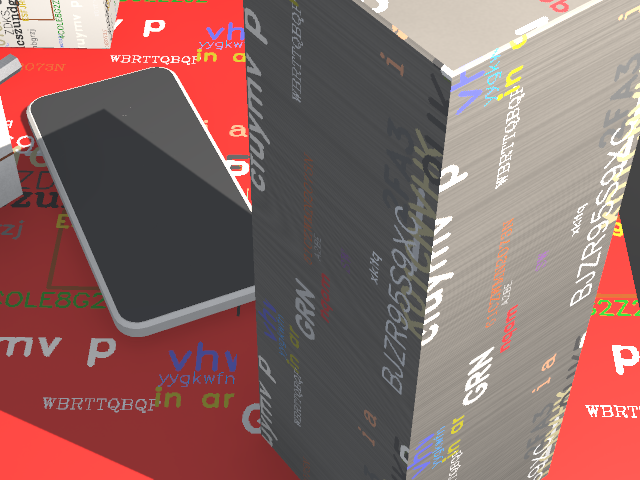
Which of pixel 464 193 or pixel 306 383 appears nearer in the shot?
pixel 464 193

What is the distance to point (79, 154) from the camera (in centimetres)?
53.5

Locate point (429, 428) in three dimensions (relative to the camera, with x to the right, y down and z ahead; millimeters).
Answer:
(31, 53, 348)

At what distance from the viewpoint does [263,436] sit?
1.462 ft

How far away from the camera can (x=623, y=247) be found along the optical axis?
513mm

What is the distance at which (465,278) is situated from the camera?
30.6 cm

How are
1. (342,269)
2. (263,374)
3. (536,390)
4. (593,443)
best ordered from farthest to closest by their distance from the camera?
(593,443), (263,374), (536,390), (342,269)

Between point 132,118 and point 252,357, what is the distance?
0.457 ft

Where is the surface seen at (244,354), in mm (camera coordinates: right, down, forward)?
(-29, 44, 472)

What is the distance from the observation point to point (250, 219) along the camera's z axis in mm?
510

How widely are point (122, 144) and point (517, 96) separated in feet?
0.982

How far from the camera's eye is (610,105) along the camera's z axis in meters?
0.299

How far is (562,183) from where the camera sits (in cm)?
30.8

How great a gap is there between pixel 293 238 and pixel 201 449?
5.00 inches

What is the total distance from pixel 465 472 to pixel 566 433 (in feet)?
0.255

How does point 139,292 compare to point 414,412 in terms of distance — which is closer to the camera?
point 414,412

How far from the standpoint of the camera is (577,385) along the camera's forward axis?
464mm

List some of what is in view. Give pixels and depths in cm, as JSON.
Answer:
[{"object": "phone", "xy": [148, 199], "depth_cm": 51.7}]
